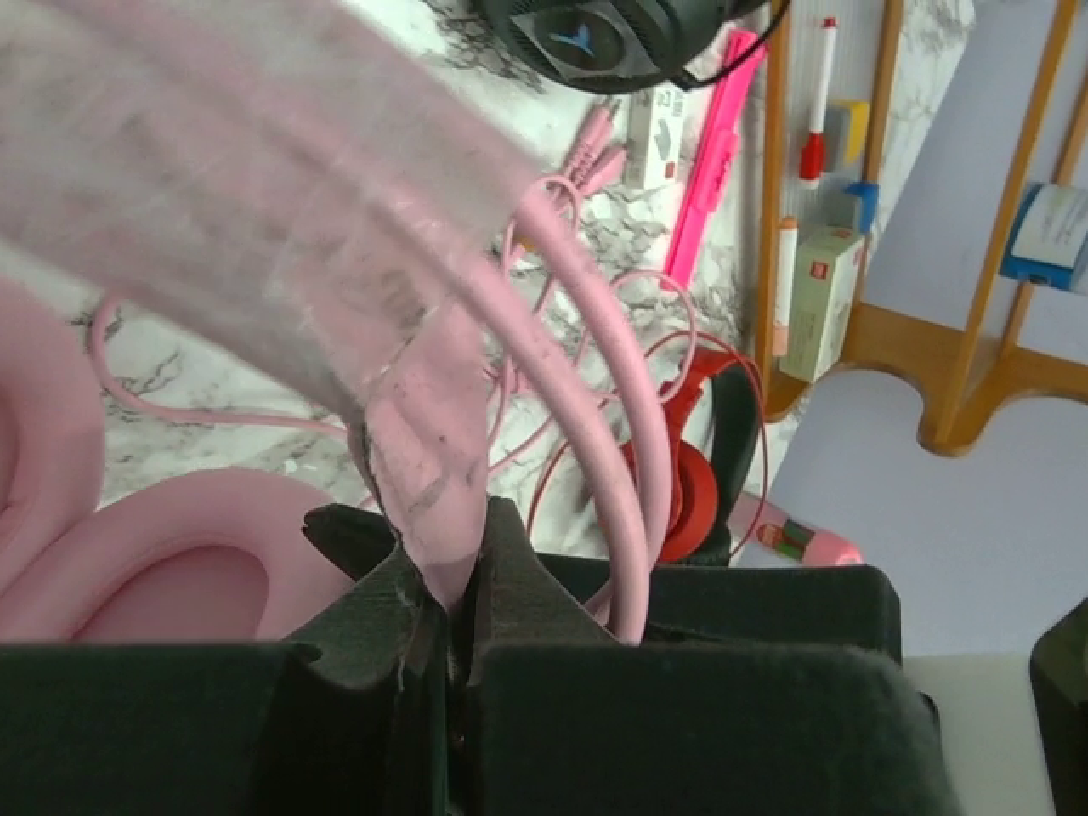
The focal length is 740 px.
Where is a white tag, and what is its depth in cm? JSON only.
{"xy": [1063, 211], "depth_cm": 46.6}
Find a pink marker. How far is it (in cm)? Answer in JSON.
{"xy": [723, 118], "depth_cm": 45.3}
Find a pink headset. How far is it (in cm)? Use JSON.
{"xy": [216, 153], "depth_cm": 8.2}
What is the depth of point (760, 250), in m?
0.537
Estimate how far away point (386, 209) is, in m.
0.082
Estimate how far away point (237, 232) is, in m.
0.084
